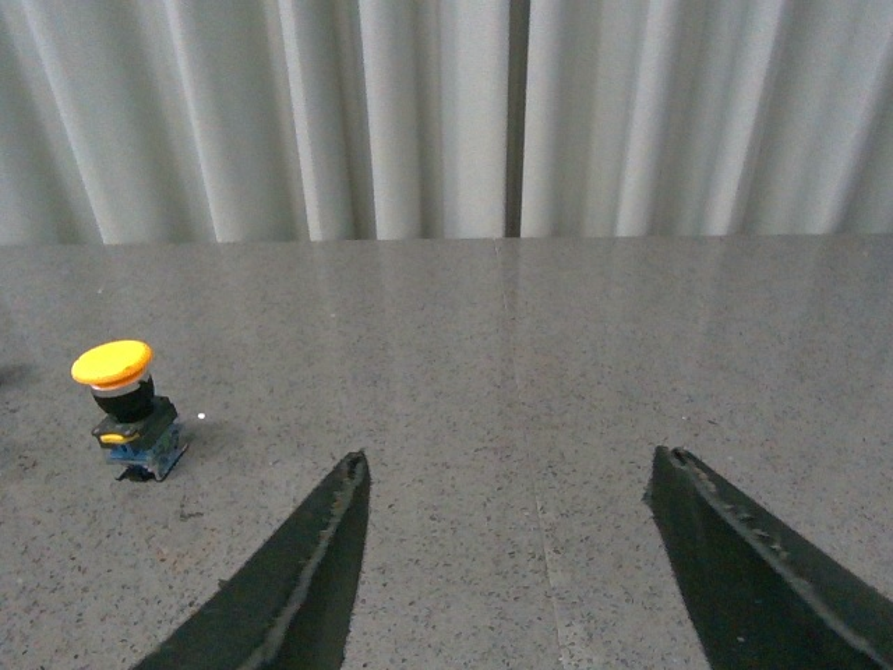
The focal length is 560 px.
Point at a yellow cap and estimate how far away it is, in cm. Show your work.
Position in the image: (113, 363)
Edges: (74, 364), (148, 364)
Span in the image = 148 - 74 = 74 px
Actual span ~ 3.7 cm
Depth = focal length * actual span / span in the image = 560 * 3.7 / 74 = 28.0 cm
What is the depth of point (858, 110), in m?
0.62
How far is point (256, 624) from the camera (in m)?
0.06
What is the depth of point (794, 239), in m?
0.67
